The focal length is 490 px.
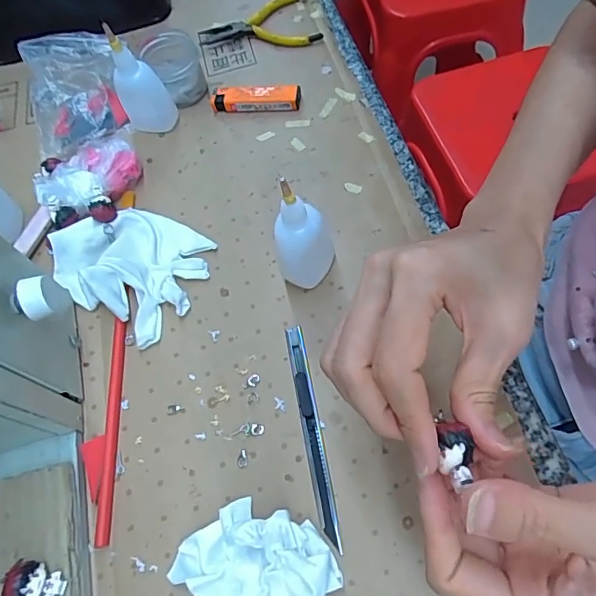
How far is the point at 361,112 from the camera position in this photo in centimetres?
42.6

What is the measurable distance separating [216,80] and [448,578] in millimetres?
450

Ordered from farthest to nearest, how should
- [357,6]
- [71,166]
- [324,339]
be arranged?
[357,6]
[71,166]
[324,339]

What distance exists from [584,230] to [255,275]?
0.807ft

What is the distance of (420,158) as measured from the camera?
82.4cm

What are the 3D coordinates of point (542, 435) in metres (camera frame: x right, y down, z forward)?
(0.152, 0.085, 0.303)

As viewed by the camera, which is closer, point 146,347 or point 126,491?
point 126,491

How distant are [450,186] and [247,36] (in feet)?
1.54

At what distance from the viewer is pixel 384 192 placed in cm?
38.2

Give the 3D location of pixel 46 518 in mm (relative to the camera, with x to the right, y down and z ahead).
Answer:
(-147, 128, 300)

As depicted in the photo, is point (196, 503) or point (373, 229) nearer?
point (196, 503)

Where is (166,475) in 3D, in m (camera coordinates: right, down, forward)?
(-0.082, 0.111, 0.317)

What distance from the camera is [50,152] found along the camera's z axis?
1.475 feet

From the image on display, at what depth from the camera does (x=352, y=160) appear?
40.1 cm

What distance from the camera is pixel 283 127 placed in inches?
16.81

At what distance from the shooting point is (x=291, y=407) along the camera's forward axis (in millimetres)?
322

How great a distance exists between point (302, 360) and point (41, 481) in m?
0.17

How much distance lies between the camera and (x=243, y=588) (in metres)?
0.27

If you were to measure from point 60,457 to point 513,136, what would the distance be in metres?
0.35

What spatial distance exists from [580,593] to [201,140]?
1.339 feet

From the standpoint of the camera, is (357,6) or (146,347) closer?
(146,347)

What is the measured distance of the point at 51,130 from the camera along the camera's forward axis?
456mm

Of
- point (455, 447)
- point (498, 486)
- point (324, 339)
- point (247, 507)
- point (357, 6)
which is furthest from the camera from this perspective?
point (357, 6)
